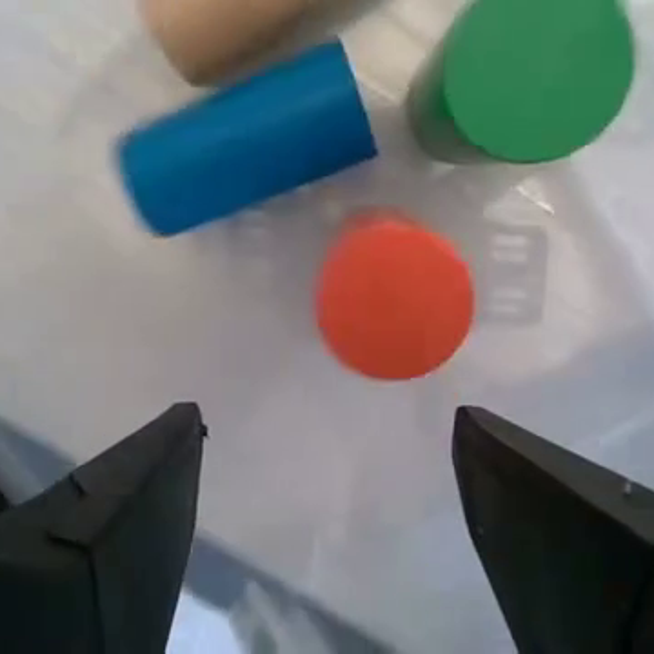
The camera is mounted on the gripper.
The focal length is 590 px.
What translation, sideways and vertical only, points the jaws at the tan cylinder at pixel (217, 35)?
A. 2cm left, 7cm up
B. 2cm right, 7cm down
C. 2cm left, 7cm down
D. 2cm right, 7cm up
A.
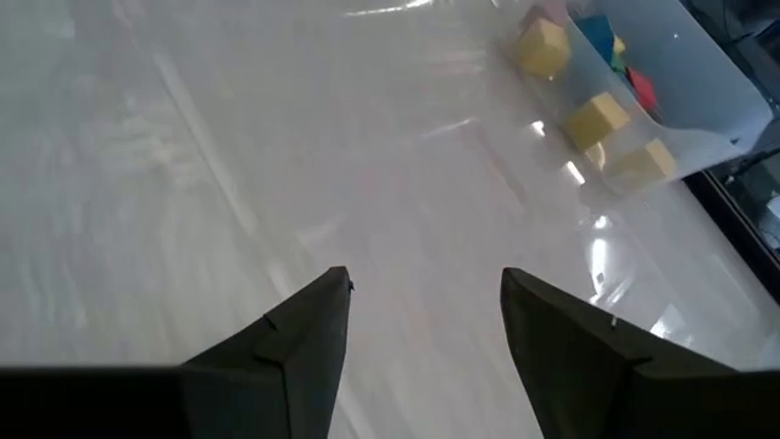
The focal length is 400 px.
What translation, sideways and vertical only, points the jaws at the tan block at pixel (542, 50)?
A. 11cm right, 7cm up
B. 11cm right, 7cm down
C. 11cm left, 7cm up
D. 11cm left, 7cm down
A.
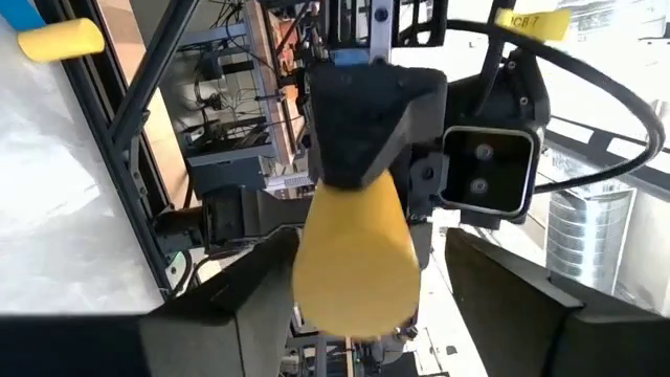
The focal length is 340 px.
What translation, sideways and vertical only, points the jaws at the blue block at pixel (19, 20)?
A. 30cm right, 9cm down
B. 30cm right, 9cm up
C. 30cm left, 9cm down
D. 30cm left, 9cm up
D.
